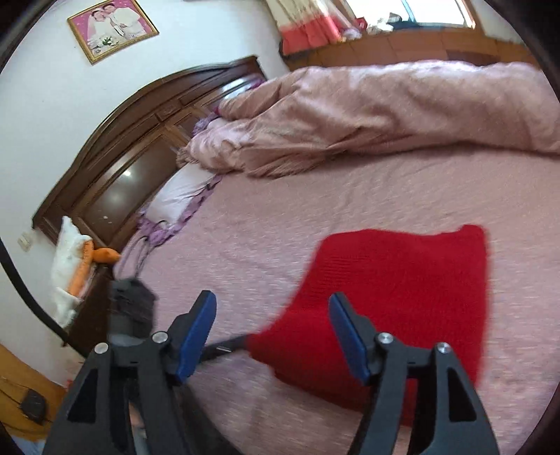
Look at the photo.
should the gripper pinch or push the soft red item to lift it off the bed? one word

Pinch

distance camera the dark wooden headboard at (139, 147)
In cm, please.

about 98.7 centimetres

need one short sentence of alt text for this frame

A black gripper reaches a soft red item on a pink bed.

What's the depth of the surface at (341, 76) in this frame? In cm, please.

about 42.1 centimetres

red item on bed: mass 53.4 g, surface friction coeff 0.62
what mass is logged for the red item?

53.4 g

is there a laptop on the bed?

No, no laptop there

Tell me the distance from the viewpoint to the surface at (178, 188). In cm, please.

about 85.7 centimetres

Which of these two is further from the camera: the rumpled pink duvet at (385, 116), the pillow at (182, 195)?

the pillow

